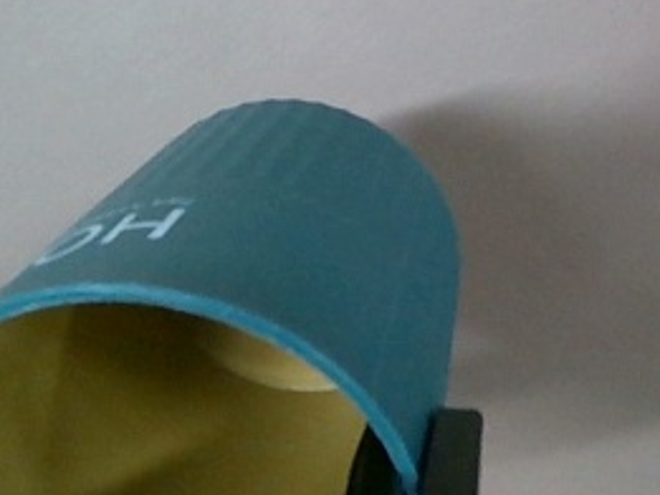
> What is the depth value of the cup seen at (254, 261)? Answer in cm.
14.9
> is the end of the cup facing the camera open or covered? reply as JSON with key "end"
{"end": "open"}
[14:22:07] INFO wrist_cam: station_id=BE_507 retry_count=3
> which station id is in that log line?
BE_507
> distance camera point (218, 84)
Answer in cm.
30.7
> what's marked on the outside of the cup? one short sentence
It has pale lettering that looks upside down, with an H visible.
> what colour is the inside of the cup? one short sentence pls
The inside is a mustard yellow.
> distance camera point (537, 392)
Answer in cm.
30.6
